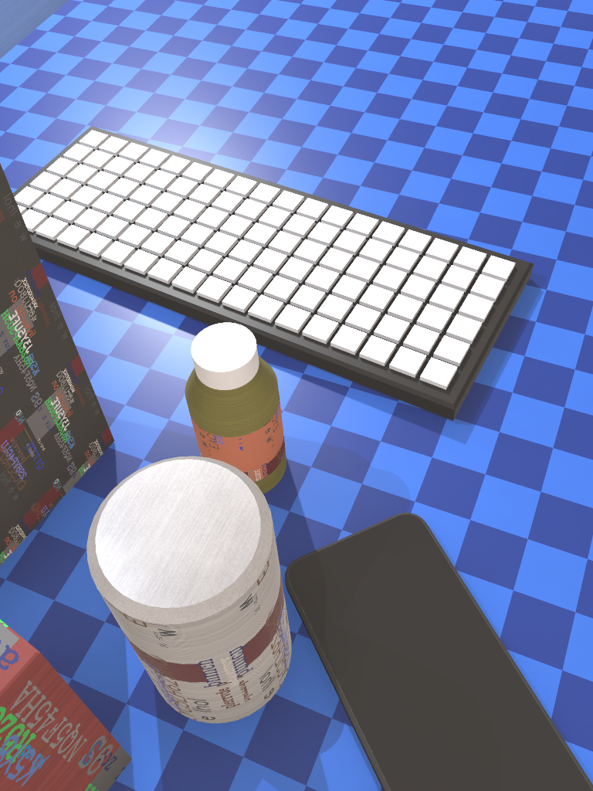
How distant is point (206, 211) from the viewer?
1.791ft

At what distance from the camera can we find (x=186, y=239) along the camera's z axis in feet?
1.737

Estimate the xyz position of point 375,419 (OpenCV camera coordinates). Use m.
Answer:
(0.045, 0.013, 0.452)

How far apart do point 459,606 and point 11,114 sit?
54.1 centimetres

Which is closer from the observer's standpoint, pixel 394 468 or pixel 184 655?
pixel 184 655

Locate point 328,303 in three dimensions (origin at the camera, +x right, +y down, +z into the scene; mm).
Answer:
(20, -57, 486)

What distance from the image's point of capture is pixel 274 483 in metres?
0.426

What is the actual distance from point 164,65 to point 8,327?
440 millimetres

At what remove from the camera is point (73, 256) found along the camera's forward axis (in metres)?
0.529

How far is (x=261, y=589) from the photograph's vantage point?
0.277 metres

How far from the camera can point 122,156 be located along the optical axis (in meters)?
0.592

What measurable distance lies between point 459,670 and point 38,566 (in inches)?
8.44

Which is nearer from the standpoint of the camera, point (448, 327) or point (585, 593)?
point (585, 593)

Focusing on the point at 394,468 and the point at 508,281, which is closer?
the point at 394,468

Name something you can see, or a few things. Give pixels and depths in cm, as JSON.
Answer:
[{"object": "can", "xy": [195, 585], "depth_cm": 26.4}]

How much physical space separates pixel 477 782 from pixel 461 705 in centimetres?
3.1

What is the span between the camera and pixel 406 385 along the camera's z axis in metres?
0.448

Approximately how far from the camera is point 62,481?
1.389ft
